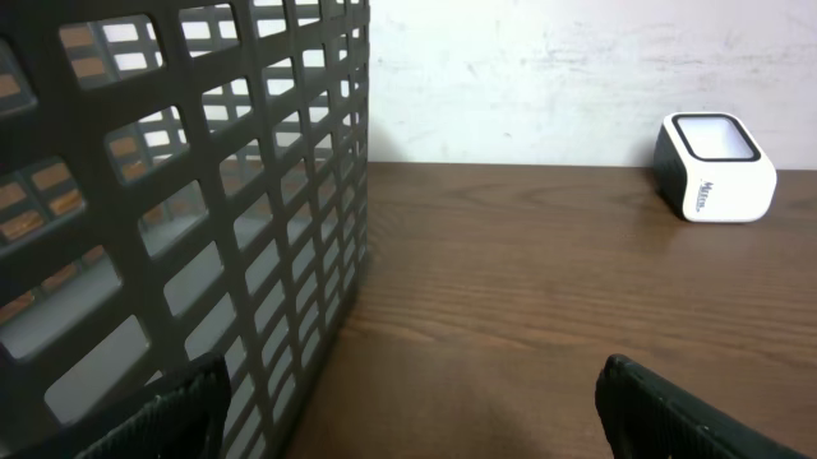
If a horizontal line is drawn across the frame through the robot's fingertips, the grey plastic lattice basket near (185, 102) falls above it.
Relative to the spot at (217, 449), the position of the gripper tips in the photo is higher.
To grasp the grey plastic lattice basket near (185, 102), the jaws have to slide left.
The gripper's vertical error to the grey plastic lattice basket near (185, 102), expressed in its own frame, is 5 cm up.
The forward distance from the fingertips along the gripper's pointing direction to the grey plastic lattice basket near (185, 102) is 5 cm.
